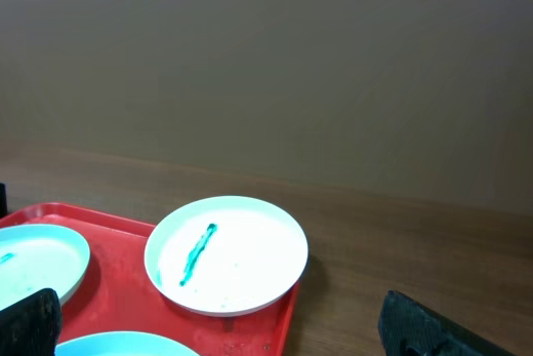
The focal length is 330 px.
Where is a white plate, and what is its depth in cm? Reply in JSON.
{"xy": [226, 252], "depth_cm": 39.5}
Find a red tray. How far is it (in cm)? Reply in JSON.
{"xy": [116, 282], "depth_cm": 36.8}
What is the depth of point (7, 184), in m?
0.609
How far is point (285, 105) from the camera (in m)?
0.581
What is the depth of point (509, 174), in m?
0.509
